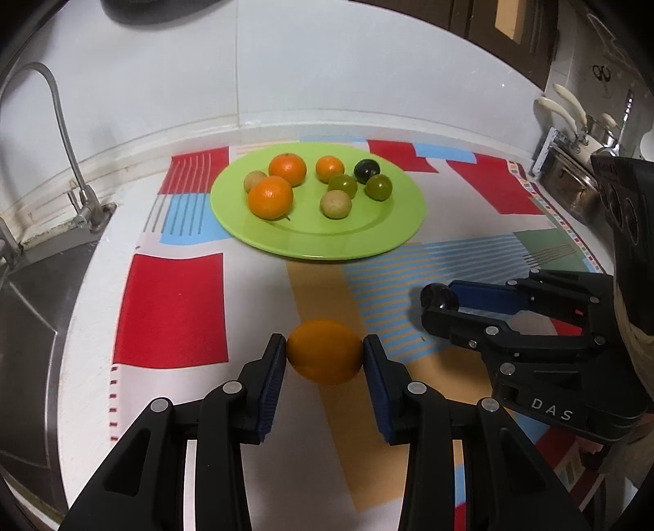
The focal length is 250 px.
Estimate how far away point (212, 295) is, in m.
0.167
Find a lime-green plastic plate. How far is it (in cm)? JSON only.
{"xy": [375, 227], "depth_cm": 21.3}
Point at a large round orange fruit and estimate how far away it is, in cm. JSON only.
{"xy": [323, 349], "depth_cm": 10.8}
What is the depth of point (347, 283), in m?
0.185
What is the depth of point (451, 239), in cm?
23.2
